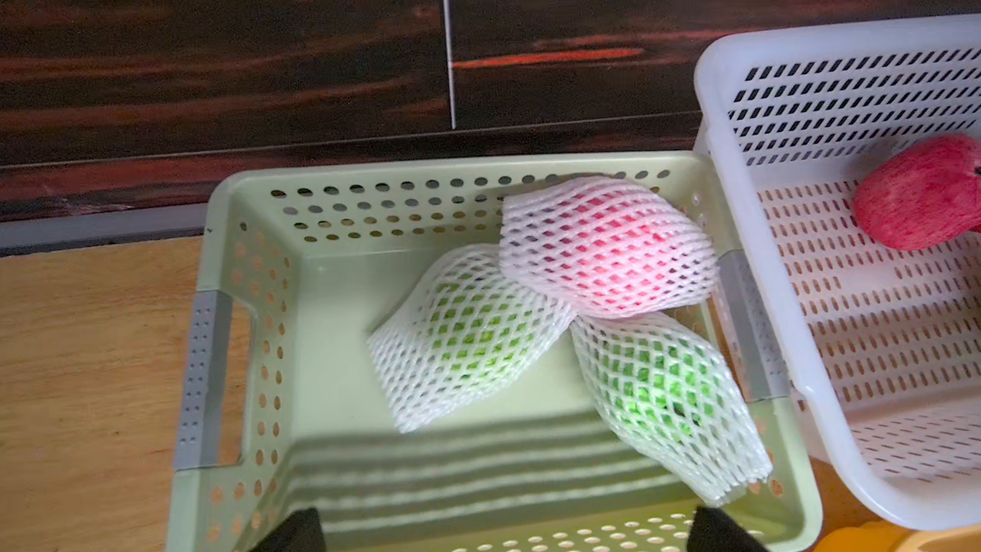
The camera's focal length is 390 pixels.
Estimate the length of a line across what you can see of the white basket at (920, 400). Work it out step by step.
Physical size ≈ 26.7 cm
Opposite edges: (866, 23), (866, 503)
Apparent size = 503 - 23 = 480 px
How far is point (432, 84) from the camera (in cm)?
24.2
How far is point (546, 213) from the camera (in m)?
0.21
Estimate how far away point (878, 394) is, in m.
0.29
